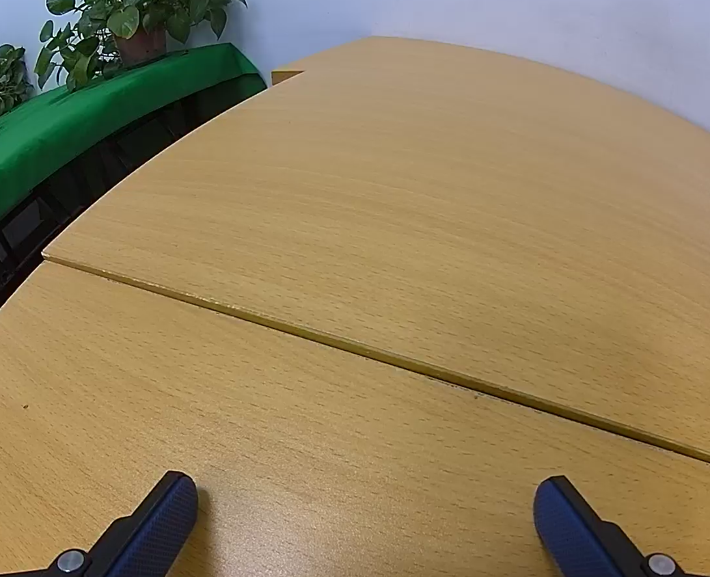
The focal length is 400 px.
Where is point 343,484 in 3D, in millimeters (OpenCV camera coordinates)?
(-3, 54, 102)

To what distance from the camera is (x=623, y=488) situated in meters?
0.094

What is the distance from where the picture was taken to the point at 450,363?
0.432ft

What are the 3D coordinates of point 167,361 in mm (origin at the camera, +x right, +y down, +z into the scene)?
(-70, 25, 135)

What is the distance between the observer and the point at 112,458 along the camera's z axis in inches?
4.19

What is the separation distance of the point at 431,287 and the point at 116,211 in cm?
19.5

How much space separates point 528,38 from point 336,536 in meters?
0.859

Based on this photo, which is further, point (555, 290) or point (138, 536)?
point (555, 290)

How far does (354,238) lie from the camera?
7.22 inches

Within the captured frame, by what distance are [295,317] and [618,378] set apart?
0.126 meters

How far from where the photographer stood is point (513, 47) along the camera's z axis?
0.656m

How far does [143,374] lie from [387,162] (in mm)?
185

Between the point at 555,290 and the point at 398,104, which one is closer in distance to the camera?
the point at 555,290

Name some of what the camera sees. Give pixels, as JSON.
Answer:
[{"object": "green-covered shelf", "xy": [36, 136]}]

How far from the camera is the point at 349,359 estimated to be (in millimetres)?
134

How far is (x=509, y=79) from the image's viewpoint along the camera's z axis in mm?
468

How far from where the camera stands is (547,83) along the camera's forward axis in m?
0.486
